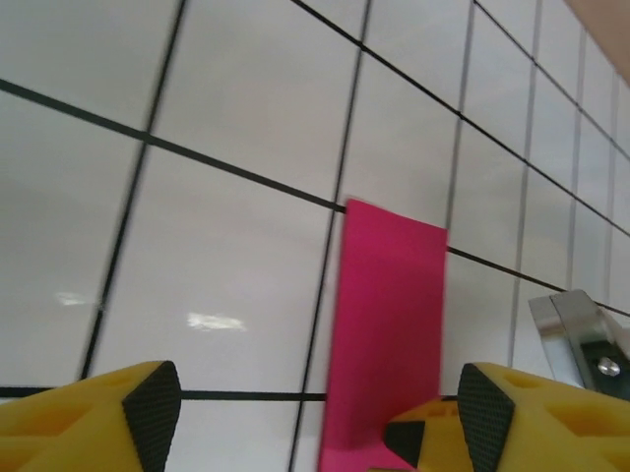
How far away does pixel column 217, row 392 sit from the point where this was shot? Report lengths in cm. No need to be exact.

roughly 17 cm

camera distance: pixel column 162, row 180 less than pixel column 461, row 114?

yes

How far is pixel column 117, row 314 from me, looking through this camera? Report lengths in cm. No need to be exact.

roughly 15 cm

